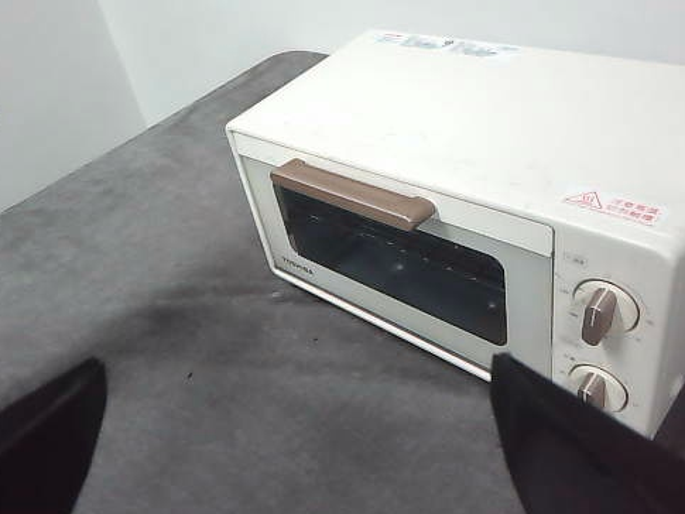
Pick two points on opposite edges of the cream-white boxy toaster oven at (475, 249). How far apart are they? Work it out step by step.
True size ~ 27.2 cm
Opposite edges: (461, 367), (501, 46)
Size in the image = sqrt((501 - 461)**2 + (367 - 46)**2) = 323 px
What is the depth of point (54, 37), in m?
1.565
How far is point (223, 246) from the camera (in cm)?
75.1
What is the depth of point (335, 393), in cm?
54.8
